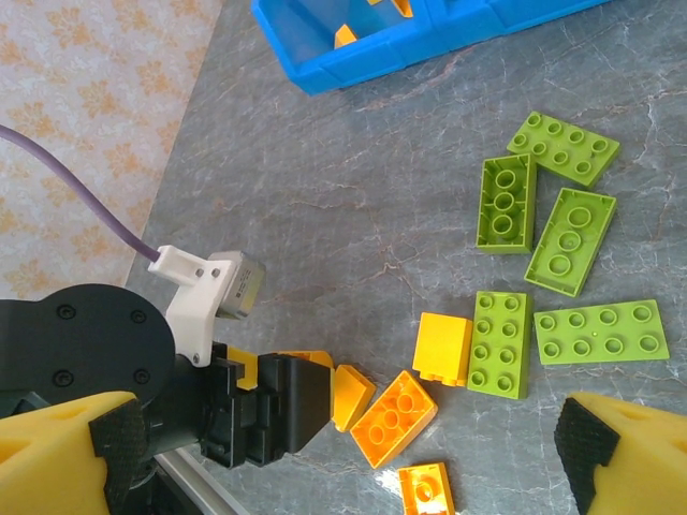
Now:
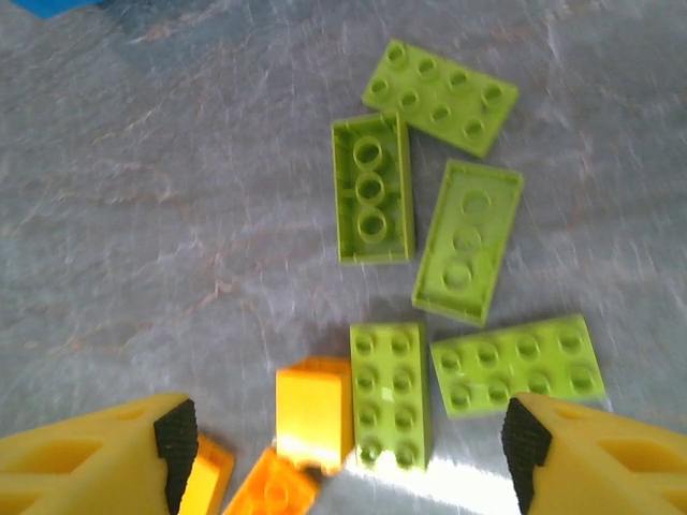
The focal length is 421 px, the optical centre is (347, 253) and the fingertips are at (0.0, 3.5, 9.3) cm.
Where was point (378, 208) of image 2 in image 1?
[508, 215]
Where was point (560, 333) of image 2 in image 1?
[635, 309]
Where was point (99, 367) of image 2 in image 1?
[293, 315]
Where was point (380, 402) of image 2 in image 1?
[491, 344]
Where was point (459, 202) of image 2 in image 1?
[567, 215]
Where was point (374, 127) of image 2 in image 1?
[512, 164]
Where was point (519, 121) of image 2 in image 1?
[620, 166]
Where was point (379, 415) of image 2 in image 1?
[489, 352]
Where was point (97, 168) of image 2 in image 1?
[319, 186]
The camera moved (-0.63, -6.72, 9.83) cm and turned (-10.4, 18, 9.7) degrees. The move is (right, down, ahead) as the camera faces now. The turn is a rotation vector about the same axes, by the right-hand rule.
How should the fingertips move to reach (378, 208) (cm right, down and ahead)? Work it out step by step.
In image 1: (508, 215)
Lens distortion: small
Corrected for the turn = (508, 215) rotated by (10.4, -18, -9.7) degrees = (357, 125)
Parallax in y = 125 - 208 = -83 px
Pixels from centre = 125 - 253 = -128 px
Depth = (focal length * move down - pixels from centre * move ahead) / parallax = (421 * (-6.72) - (-128) * 9.83) / (-83) = (-2829.12 - (-1258.24)) / (-83) = -1570.88 / (-83) = 18.9 cm
Right of the camera = (x - centre x) * depth / focal length = (378 - 347) * 18.9 / 421 = 1.4 cm
Down from the camera = (y - centre y) * depth / focal length = (208 - 253) * 18.9 / 421 = -2.0 cm
From the fingertips = (right, down, depth) - fingertips = (1.4, -2.0, 18.9) - (0.0, 3.5, 9.3) = (1.4, -5.5, 9.6) cm
Between the fingers? no
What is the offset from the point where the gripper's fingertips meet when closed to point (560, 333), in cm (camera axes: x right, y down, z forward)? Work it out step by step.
In image 1: (635, 309)
Lens distortion: small
Corrected for the turn = (635, 309) rotated by (10.4, -18, -9.7) degrees = (470, 197)
Parallax in y = 197 - 333 = -136 px
Pixels from centre = 197 - 253 = -56 px
Depth = (focal length * move down - pixels from centre * move ahead) / parallax = (421 * (-6.72) - (-56) * 9.83) / (-136) = (-2829.12 - (-550.48)) / (-136) = -2278.64 / (-136) = 16.8 cm
Right of the camera = (x - centre x) * depth / focal length = (560 - 347) * 16.8 / 421 = 8.5 cm
Down from the camera = (y - centre y) * depth / focal length = (333 - 253) * 16.8 / 421 = 3.2 cm
From the fingertips = (right, down, depth) - fingertips = (8.5, 3.2, 16.8) - (0.0, 3.5, 9.3) = (8.5, -0.3, 7.5) cm
Between the fingers? no
